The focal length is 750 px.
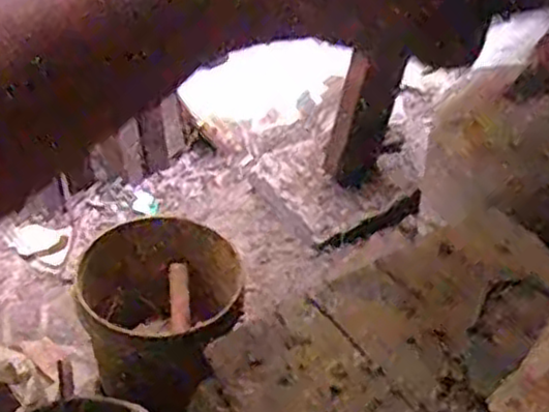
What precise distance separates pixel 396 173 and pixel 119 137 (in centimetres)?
70.7

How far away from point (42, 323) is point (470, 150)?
2.941 ft

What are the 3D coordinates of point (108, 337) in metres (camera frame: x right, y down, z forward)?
(-0.195, 0.154, 0.854)

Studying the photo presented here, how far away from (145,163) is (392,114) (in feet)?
2.060

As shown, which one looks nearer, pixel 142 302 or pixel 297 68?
pixel 142 302

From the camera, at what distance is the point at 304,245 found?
5.009 feet

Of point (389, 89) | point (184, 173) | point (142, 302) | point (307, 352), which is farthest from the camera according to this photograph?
point (184, 173)

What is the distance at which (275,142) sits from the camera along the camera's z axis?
5.993 ft

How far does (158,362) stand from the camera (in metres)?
0.864

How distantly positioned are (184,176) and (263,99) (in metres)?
0.289

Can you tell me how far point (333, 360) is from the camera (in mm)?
666

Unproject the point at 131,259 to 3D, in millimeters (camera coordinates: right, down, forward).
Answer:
(-189, 70, 979)

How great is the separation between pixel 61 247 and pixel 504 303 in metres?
1.104

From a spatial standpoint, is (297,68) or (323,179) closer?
(323,179)

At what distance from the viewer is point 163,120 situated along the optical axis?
1.925 meters

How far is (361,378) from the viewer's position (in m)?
0.656

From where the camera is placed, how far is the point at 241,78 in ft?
6.420

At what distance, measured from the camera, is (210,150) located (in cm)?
196.3

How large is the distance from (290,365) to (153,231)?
1.329 feet

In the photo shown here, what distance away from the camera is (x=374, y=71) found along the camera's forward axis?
155.9 cm

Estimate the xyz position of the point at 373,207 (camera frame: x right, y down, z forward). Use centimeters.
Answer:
(19.8, 0.7, 156.0)

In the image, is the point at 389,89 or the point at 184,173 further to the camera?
the point at 184,173

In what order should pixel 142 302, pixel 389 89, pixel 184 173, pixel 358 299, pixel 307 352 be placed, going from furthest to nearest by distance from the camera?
pixel 184 173
pixel 389 89
pixel 142 302
pixel 358 299
pixel 307 352
